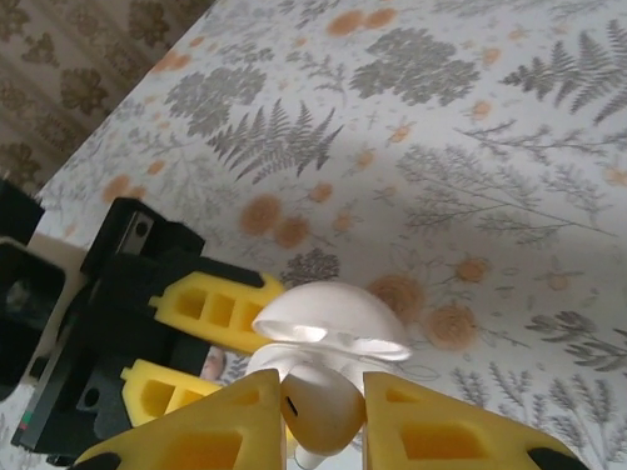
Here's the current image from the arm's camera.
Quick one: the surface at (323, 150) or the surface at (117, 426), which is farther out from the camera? The surface at (323, 150) is more distant.
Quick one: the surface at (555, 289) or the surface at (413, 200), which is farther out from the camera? The surface at (413, 200) is more distant.
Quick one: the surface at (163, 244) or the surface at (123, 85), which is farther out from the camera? The surface at (123, 85) is more distant.
